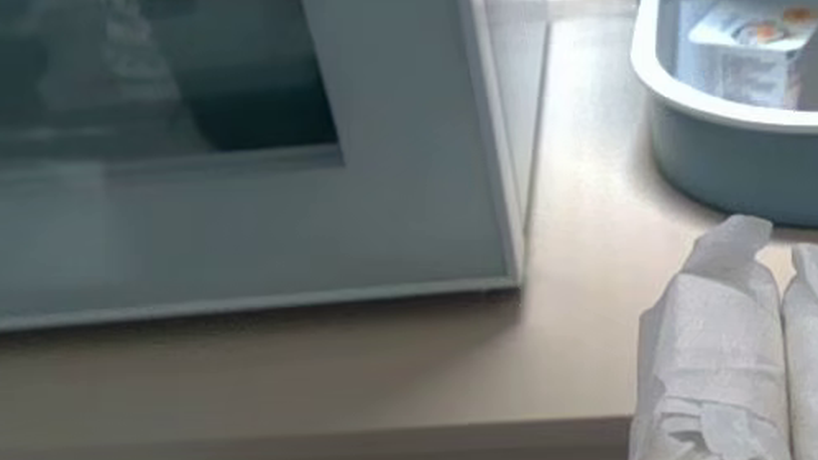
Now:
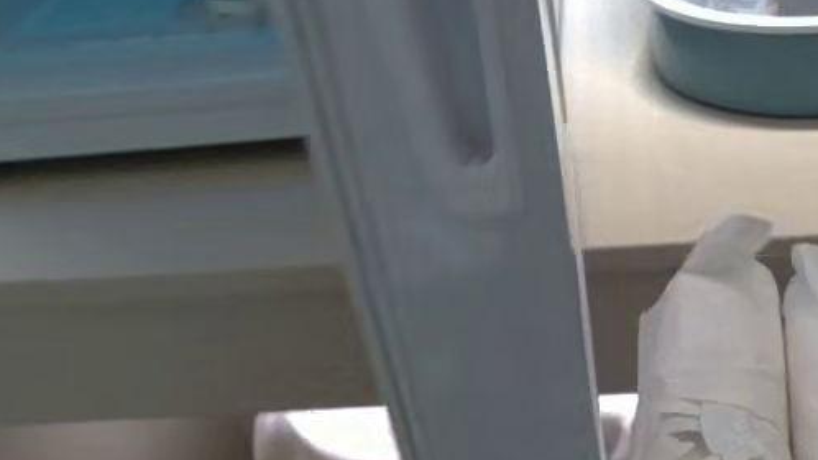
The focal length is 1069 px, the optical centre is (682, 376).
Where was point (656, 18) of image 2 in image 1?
[656, 104]
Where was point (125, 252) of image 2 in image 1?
[1, 412]
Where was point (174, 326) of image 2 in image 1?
out of view
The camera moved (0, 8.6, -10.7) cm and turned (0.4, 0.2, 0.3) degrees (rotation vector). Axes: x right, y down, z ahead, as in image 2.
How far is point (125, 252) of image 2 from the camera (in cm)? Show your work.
Match in image 1: (1, 412)
Lens distortion: small
With the camera's turn undone = (1, 412) rotated by (-0.4, -0.2, -0.3) degrees = (-4, 423)
Parallax in y = 423 - 252 = 171 px
Pixels from centre = 423 - 376 = 47 px
Depth = (focal length * move down - pixels from centre * move ahead) / parallax = (1069 * 8.6 - 47 * (-10.7)) / 171 = (9193.4 - (-502.9)) / 171 = 9696.3 / 171 = 56.7 cm
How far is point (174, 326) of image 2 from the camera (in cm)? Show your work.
Match in image 1: out of view, so can't triangulate
Depth: about 56.4 cm
